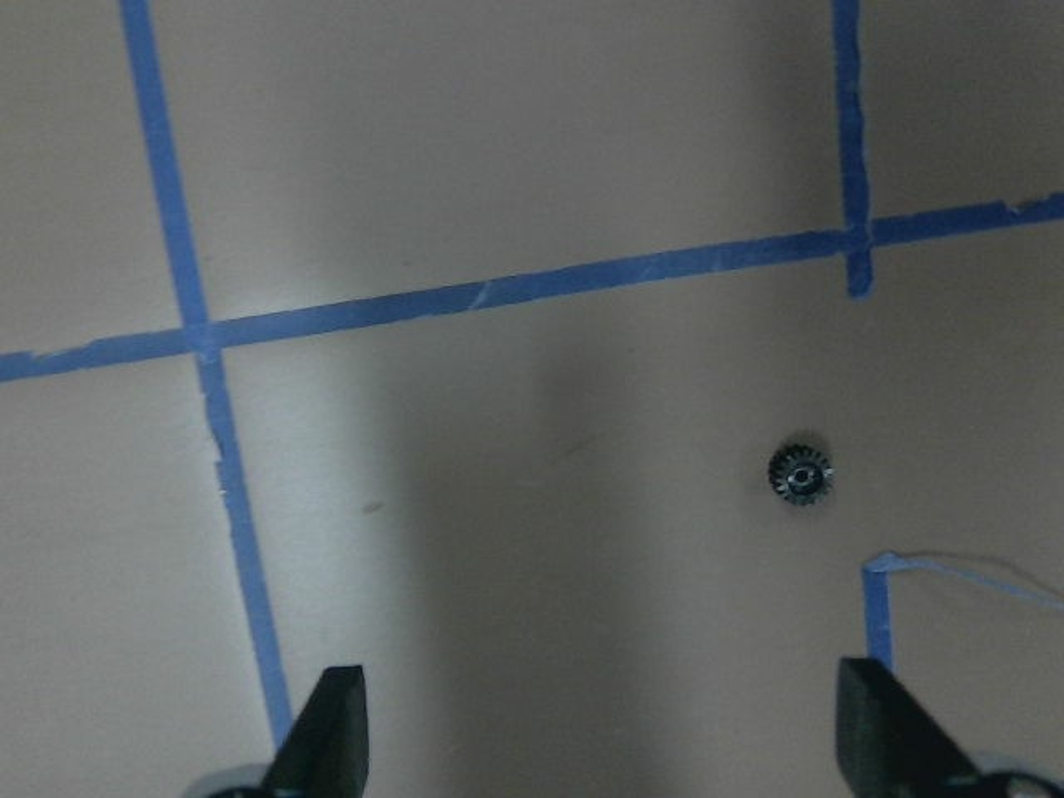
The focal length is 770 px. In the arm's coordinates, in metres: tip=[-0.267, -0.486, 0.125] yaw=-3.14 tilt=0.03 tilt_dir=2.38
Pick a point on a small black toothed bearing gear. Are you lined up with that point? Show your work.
Small black toothed bearing gear: at (800, 469)
Where the gripper would land: (564, 504)
Gap right in the picture ≈ 0.090 m
Gap up in the picture ≈ 0.013 m
Picture right, in the arm's axes = (cos(yaw), sin(yaw)) = (cos(-3.14), sin(-3.14)) = (-1.000, -0.002)
Picture up, in the arm's axes = (-sin(yaw), cos(yaw)) = (0.002, -1.000)
Move = gap right × picture right + gap up × picture up = 0.090 × (-1.000, -0.002) + 0.013 × (0.002, -1.000) = (-0.090, -0.013) m
Goal = tip + move = (-0.267, -0.486) + (-0.090, -0.013) = (-0.357, -0.499) m
Distance to move = √((-0.090)² + (-0.013)²) = 0.091 m
Lined up (within 0.02 m)? 0.091 ≥ 0.02, so no
